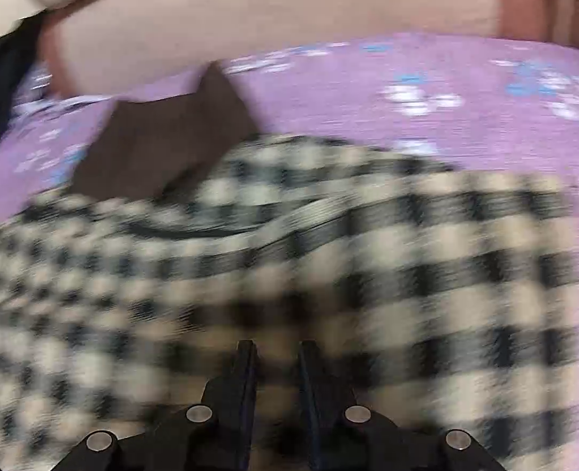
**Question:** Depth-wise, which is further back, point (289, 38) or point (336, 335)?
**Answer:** The farther one is point (289, 38).

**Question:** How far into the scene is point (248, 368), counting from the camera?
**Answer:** Maybe 9.4cm.

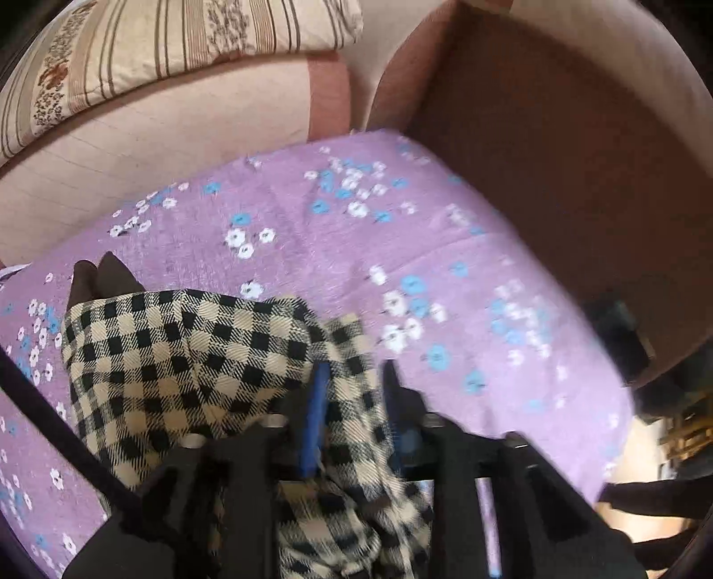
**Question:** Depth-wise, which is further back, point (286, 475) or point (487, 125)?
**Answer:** The farther one is point (487, 125).

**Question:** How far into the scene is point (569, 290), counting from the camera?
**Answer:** Maybe 39.3cm.

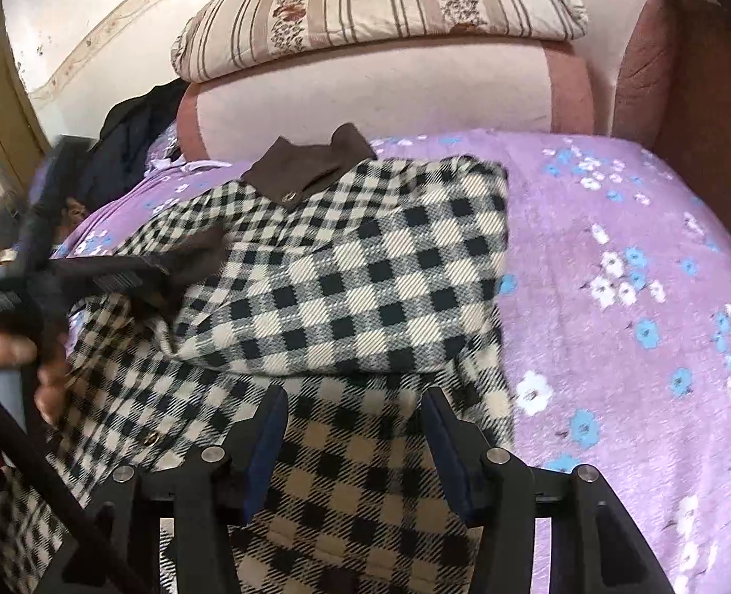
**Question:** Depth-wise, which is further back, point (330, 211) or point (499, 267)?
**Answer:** The farther one is point (330, 211).

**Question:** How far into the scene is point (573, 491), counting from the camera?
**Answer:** Maybe 6.1cm.

